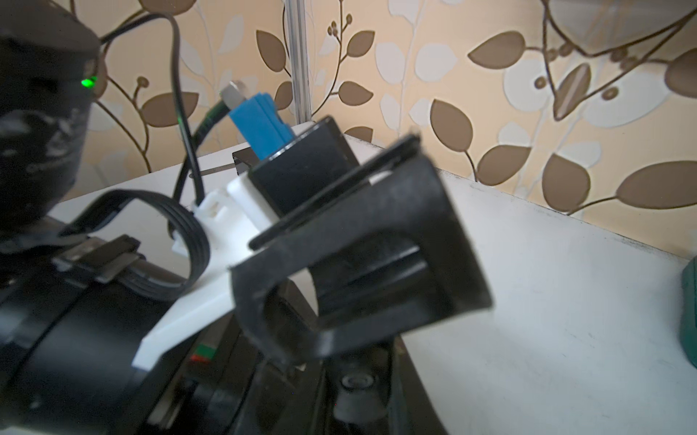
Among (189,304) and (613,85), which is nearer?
(189,304)

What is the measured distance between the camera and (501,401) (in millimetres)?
207

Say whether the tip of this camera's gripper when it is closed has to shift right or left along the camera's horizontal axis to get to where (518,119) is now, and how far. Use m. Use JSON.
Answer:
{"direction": "right", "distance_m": 0.285}

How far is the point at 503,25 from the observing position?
385 mm

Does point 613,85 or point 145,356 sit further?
point 613,85

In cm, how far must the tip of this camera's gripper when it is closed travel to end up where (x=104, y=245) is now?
10.7

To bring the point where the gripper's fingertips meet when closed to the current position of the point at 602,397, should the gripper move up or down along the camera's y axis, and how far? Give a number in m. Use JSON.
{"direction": "down", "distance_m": 0.100}

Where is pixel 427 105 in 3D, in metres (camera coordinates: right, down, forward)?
(0.152, -0.207, 0.504)

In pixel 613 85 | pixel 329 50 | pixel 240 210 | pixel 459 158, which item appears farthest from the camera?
pixel 329 50

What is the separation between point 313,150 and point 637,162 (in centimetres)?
53.4

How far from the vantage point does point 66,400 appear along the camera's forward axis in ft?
0.248

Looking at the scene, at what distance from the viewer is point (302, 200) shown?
0.081 m

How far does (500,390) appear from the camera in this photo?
0.213 metres

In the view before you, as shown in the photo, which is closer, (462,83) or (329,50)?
(462,83)

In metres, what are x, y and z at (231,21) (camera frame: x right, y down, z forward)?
(-0.260, -0.378, 0.513)

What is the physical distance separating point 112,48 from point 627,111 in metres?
0.807

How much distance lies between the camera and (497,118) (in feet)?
1.445

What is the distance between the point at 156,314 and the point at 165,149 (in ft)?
1.811

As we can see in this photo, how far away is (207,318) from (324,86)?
66.4 cm

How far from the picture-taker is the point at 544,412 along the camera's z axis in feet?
0.662

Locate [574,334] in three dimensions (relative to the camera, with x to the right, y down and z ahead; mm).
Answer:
(231, 119, 255)

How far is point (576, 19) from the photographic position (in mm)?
339

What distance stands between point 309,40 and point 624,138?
0.655 m

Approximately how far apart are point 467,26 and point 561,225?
1.142 feet

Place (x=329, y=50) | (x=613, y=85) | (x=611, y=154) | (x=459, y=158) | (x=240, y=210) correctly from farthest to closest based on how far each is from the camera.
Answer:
(x=329, y=50) → (x=459, y=158) → (x=611, y=154) → (x=613, y=85) → (x=240, y=210)

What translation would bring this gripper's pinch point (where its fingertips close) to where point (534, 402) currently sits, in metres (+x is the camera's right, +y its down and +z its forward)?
(0.152, 0.100, 0.112)

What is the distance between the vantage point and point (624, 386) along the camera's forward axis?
220 millimetres
